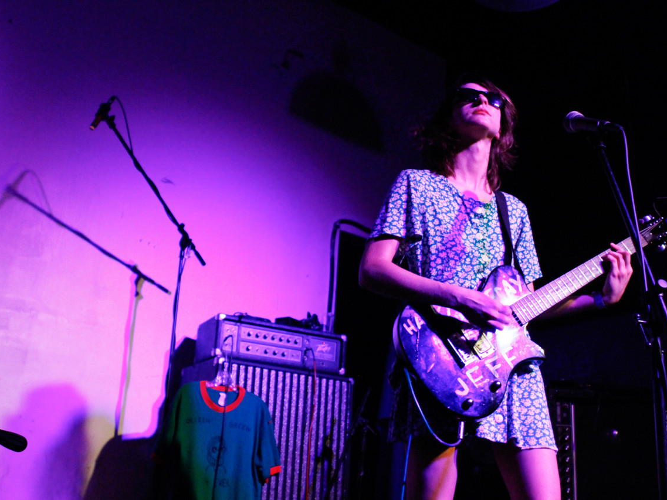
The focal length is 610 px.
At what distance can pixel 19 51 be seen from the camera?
3413 millimetres

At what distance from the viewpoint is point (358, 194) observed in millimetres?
4616

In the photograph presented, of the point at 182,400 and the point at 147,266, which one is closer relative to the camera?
the point at 182,400

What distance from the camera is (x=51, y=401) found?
10.1 feet

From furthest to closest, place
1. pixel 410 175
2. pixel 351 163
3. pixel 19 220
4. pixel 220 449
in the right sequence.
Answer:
pixel 351 163 → pixel 19 220 → pixel 220 449 → pixel 410 175

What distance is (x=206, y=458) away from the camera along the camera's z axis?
2.66 meters

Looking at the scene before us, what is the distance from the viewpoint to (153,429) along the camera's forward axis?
10.9 feet

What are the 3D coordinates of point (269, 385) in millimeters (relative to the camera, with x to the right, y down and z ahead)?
(-322, 681, 3058)

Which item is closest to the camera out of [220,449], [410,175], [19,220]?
[410,175]

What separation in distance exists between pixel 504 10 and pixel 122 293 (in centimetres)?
274

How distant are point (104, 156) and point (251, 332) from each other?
142 centimetres

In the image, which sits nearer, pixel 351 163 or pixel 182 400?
pixel 182 400

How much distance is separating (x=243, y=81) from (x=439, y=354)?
122 inches

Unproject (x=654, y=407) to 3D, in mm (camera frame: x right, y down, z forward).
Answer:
(912, 448, 1742)

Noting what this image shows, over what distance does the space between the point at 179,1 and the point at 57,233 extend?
1.83m

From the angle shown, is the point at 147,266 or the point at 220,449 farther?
the point at 147,266

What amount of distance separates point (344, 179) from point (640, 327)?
9.74 ft

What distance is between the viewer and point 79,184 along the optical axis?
3449 mm

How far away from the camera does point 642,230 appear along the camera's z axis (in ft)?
7.68

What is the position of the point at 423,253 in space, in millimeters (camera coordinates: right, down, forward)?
(286, 11, 1934)

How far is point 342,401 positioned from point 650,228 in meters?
1.72

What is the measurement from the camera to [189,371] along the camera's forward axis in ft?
10.9

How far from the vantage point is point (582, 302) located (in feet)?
6.76
